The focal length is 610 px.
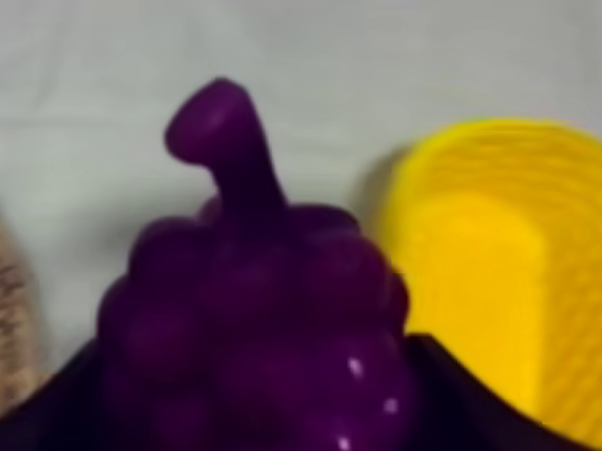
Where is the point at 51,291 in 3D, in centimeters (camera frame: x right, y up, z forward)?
(-15.7, -4.2, 36.2)

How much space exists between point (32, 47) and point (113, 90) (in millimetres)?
73

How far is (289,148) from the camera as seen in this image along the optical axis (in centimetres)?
39.7

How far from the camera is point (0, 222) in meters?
0.359

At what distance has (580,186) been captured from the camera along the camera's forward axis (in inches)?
14.01

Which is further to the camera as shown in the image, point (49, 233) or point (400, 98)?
point (400, 98)

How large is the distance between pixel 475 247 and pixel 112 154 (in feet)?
0.807

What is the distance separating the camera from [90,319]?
360 mm

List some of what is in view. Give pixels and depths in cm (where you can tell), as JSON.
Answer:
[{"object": "grapes", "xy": [249, 315]}, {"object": "basket", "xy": [554, 283], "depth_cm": 39.7}]

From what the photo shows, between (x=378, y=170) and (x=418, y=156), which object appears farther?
(x=378, y=170)

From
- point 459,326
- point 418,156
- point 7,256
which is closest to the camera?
point 418,156

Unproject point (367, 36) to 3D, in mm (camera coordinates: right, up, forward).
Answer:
(47, 133, 418)

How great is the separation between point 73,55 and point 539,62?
0.343 m

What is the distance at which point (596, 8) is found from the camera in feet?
1.477

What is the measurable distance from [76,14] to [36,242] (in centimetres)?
16.5

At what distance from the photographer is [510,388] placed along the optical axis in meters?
0.383

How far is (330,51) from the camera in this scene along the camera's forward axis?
413 mm

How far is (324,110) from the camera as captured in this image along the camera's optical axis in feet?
1.327
